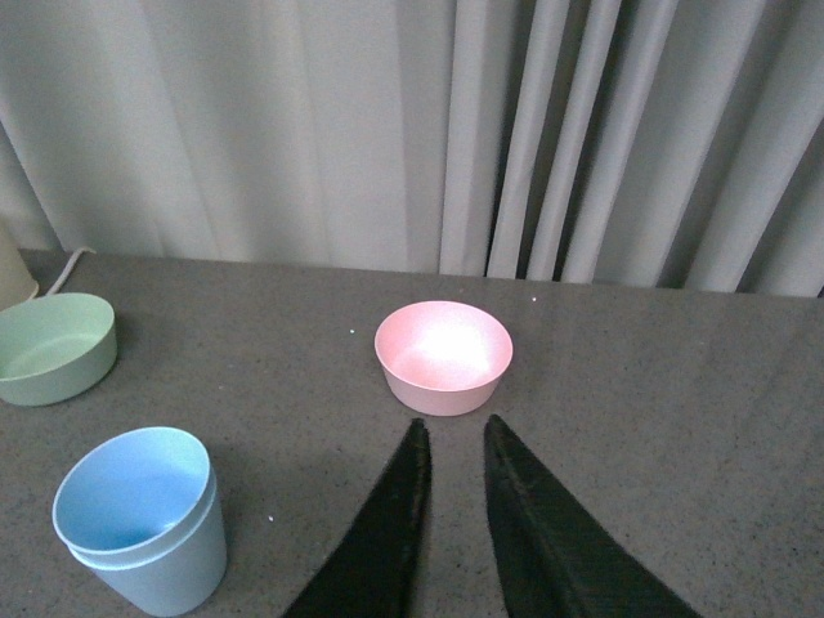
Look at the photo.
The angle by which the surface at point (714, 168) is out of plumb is 4 degrees.
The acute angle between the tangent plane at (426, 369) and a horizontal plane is 4 degrees.
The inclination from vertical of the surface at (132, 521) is 12 degrees.
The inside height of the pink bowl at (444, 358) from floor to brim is 41 mm.
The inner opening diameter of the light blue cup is 71 mm.
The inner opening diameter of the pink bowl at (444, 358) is 114 mm.
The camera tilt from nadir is 55 degrees.
